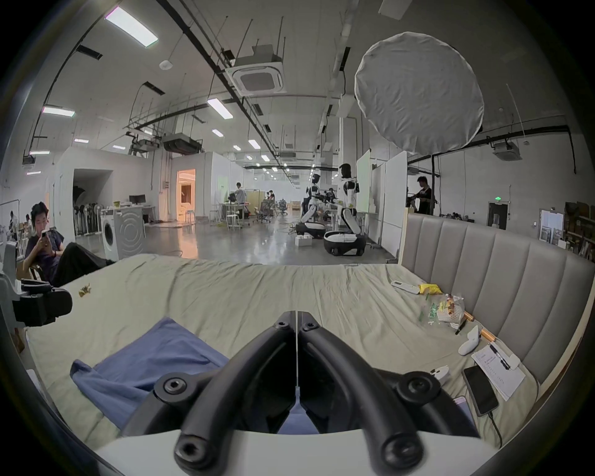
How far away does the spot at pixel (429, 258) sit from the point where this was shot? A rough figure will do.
The scene depth at the spot at pixel (429, 258) is 747 mm.

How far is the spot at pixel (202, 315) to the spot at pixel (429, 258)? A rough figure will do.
As the crow flies, the spot at pixel (202, 315) to the spot at pixel (429, 258) is 1051 mm.

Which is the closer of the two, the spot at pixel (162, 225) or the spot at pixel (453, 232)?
Of the spot at pixel (162, 225) and the spot at pixel (453, 232), the lower depth value goes to the spot at pixel (453, 232).

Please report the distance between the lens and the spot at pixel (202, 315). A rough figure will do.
Relative to the camera, the spot at pixel (202, 315) sits at a depth of 505 mm.

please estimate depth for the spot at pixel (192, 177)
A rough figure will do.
From the lens, the spot at pixel (192, 177) is about 6528 mm away.

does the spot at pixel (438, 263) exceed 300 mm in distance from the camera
Yep

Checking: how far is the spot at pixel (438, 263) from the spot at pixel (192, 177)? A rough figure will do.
The Euclidean distance from the spot at pixel (438, 263) to the spot at pixel (192, 177) measures 8384 mm.

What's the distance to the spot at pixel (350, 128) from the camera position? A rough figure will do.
The spot at pixel (350, 128) sits 5346 mm from the camera.

